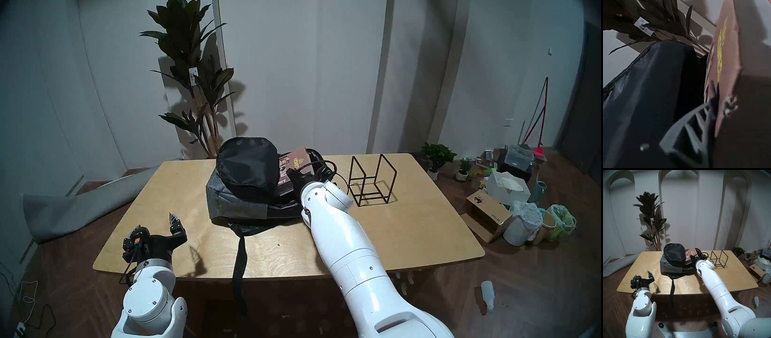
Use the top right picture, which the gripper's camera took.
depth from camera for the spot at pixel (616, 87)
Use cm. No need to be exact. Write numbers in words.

Twenty-nine centimetres

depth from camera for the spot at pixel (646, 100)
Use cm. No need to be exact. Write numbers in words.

Twenty centimetres

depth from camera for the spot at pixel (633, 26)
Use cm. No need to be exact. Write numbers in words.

One hundred thirty-two centimetres

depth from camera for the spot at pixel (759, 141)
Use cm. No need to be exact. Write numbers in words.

Nine centimetres

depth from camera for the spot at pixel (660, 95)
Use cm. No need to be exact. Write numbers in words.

Twenty centimetres

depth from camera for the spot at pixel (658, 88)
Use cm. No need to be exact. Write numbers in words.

Twenty centimetres

